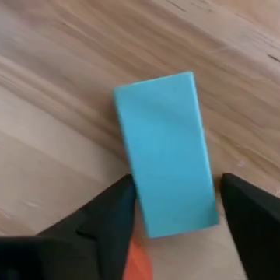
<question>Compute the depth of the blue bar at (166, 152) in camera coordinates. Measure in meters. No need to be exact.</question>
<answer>Approximately 0.10 meters.</answer>
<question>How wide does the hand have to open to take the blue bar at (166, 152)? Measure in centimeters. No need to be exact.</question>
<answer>Approximately 3 centimeters.</answer>
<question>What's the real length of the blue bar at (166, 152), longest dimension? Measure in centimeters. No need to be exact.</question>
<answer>Approximately 6 centimeters.</answer>
